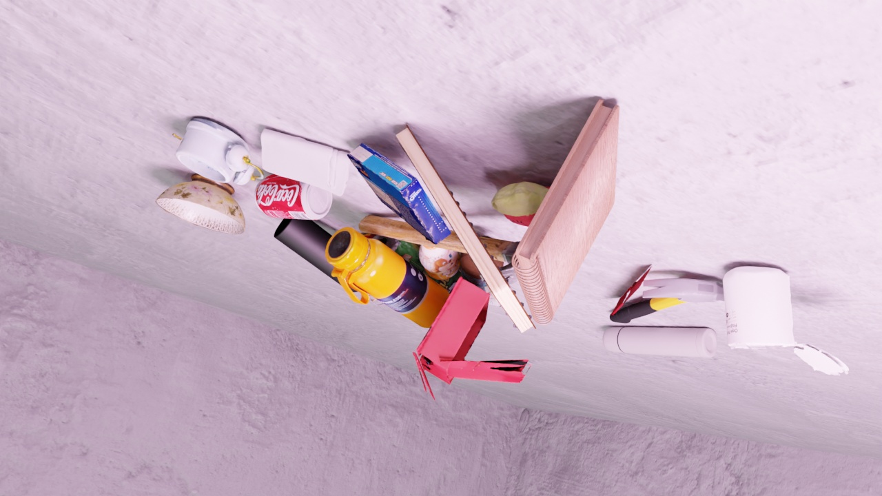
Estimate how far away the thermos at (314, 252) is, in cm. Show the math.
Edges: (279, 225), (369, 296)
True size across the line of sight ≈ 20.1 cm
Size in the image = sqrt((369 - 279)^2 + (296 - 225)^2) = 115 px
Focal length ≈ 630 px
Depth = focal length * true size / size in the image = 630 * 20.1 / 115 = 110.1 cm
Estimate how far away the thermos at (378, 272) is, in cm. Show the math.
Edges: (325, 246), (437, 315)
True size across the line of sight ≈ 20.1 cm
Size in the image = sqrt((437 - 325)^2 + (315 - 246)^2) = 132 px
Depth = focal length * true size / size in the image = 630 * 20.1 / 132 = 95.9 cm
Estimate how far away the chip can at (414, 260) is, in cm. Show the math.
Edges: (369, 235), (450, 291)
True size across the line of sight ≈ 17.1 cm
Size in the image = sqrt((450 - 369)^2 + (291 - 235)^2) = 98 px
Depth = focal length * true size / size in the image = 630 * 17.1 / 98 = 109.9 cm
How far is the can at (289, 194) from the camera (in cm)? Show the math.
Edges: (255, 190), (329, 211)
True size across the line of sight ≈ 11.0 cm
Size in the image = sqrt((329 - 255)^2 + (211 - 190)^2) = 77 px
Depth = focal length * true size / size in the image = 630 * 11.0 / 77 = 90.0 cm
